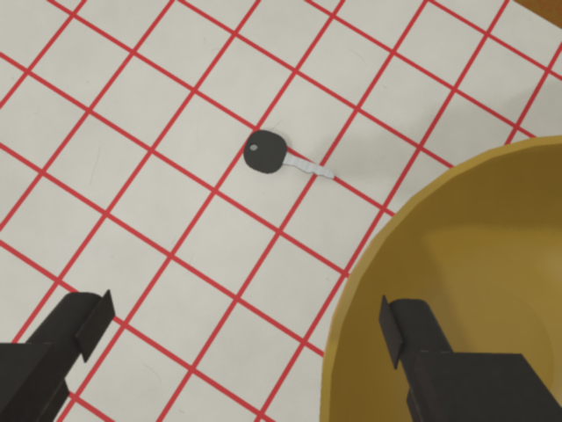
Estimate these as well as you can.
Input: Estimate how much forward motion is left before the fingertips come level with the bowl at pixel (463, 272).
A) 249 millimetres B) 467 millimetres C) 71 millimetres D) 133 millimetres
Output: C
Input: Estimate how much forward motion is left before the fingertips come level with the spot at pixel (371, 35).
A) 77 millimetres B) 21 millimetres C) 40 millimetres D) 148 millimetres
Output: D
Input: Estimate how much forward motion is left before the fingertips come level with the key.
A) 103 millimetres B) 165 millimetres
Output: A
Input: Estimate how much forward motion is left before the fingertips come level with the spot at pixel (190, 147).
A) 26 millimetres B) 106 millimetres C) 52 millimetres
Output: B
Input: Estimate how much forward motion is left before the fingertips come level with the spot at pixel (308, 389).
A) 40 millimetres B) 72 millimetres
Output: A
Input: sideways move needed to align with the key? I need it in mm.
Output: right: 6 millimetres
Input: In the wrist camera image, what side-to-side and up-down translation aligns the tool tip with the spot at pixel (371, 35)?
A) left: 60 millimetres / down: 72 millimetres B) right: 60 millimetres / down: 72 millimetres C) left: 60 millimetres / up: 72 millimetres D) right: 60 millimetres / up: 72 millimetres
Output: D
